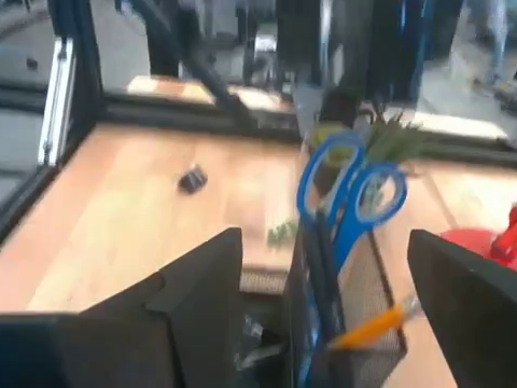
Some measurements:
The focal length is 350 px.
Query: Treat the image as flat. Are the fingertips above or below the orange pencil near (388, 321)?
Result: In the image, the fingertips are above the orange pencil near (388, 321).
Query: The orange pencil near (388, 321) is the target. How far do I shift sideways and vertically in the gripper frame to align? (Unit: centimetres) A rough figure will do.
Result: The sideways and vertical offset from the gripper's axis to the orange pencil near (388, 321) is 3 cm to the right and 5 cm down.
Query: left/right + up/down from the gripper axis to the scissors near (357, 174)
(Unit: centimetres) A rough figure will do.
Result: The alignment correction needed for the scissors near (357, 174) in the gripper's frame is 4 cm to the right and 2 cm down.
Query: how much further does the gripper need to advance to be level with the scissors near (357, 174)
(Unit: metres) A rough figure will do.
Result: 0.15 m in the pointing direction.
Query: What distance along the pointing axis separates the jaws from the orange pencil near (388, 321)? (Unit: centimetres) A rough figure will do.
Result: 3 cm more.
